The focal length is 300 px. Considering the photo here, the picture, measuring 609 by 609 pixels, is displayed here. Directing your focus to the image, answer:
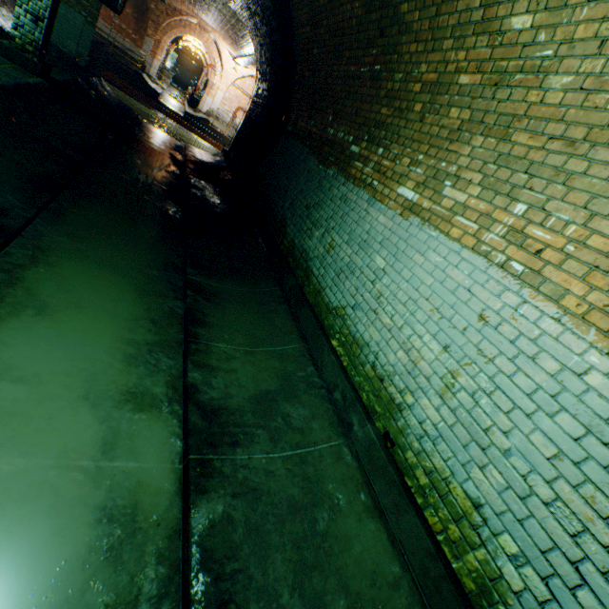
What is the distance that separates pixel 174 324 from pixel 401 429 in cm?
252

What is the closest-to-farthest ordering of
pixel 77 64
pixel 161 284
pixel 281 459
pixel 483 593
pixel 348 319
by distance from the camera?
1. pixel 483 593
2. pixel 281 459
3. pixel 348 319
4. pixel 161 284
5. pixel 77 64

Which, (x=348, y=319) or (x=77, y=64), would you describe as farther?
(x=77, y=64)

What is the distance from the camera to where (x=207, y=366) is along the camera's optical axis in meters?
2.94

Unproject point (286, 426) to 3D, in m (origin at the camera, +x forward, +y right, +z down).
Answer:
(2.76, -0.16, 1.11)

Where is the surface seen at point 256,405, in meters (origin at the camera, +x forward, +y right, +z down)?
(2.84, -0.45, 0.95)

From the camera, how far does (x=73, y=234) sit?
11.6 ft

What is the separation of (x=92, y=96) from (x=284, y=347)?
916 cm

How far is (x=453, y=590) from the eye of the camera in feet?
6.05

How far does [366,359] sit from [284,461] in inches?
48.8

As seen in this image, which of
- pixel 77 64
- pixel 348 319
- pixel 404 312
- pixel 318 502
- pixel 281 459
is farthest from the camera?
pixel 77 64

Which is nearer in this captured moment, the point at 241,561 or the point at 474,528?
the point at 241,561

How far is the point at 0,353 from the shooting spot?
2.08 metres

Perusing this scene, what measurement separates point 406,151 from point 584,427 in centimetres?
310

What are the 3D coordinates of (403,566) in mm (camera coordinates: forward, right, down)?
(2047, 668, 1762)

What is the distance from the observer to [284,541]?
2.02 meters

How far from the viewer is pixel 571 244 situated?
6.53 feet

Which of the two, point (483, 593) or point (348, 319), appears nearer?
point (483, 593)

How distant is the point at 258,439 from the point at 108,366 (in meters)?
1.36

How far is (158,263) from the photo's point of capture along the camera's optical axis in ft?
13.5

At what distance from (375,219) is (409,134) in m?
1.04

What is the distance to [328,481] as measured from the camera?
243 cm

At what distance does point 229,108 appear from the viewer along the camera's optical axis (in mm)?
23578
